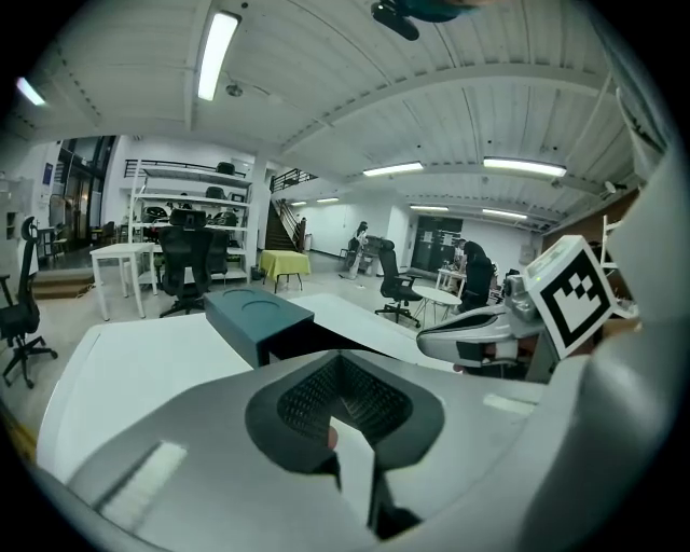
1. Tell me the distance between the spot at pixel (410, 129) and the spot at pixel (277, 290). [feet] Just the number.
11.2
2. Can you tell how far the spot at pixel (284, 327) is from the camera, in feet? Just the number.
0.9
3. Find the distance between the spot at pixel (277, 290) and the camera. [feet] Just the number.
9.1
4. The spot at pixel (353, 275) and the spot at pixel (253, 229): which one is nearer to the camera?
spot at pixel (253, 229)
